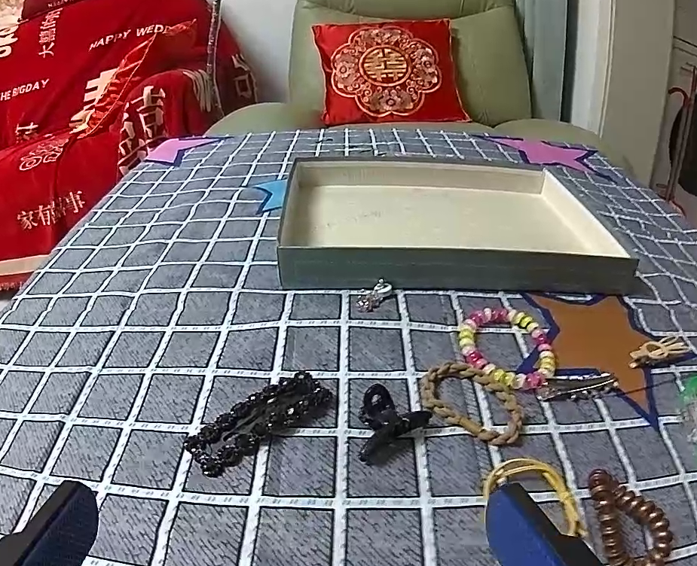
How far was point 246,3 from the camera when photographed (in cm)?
169.8

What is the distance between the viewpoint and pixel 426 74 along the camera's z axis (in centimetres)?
124.3

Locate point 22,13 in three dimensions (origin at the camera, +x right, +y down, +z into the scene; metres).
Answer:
(-1.323, -1.253, 1.401)

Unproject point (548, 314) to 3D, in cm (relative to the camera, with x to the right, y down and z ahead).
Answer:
(14.8, 1.9, 32.0)

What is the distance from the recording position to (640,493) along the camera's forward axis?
19.5 cm

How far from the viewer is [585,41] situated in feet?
4.18

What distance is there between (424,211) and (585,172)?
0.35m

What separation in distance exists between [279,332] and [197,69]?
3.997 ft

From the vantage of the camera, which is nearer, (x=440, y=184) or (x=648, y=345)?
(x=648, y=345)

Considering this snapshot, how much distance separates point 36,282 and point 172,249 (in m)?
0.13

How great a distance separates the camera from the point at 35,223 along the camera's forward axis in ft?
3.80

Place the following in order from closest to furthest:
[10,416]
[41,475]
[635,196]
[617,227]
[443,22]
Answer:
[41,475] → [10,416] → [617,227] → [635,196] → [443,22]

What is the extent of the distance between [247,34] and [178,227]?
1691 mm

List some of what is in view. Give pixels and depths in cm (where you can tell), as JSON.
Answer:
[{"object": "black bead necklace", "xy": [258, 421]}, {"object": "empty grey tray", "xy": [443, 272], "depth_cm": 33.7}, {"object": "pastel bead bracelet", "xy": [511, 345]}, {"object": "brown coil tie", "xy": [631, 522]}, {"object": "yellow band", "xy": [533, 485]}, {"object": "small silver charm", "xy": [371, 296], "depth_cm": 33.0}]

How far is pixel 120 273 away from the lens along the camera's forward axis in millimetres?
365

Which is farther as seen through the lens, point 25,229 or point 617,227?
point 25,229

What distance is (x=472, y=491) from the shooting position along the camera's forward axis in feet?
0.66

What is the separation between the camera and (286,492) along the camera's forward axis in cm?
20.0
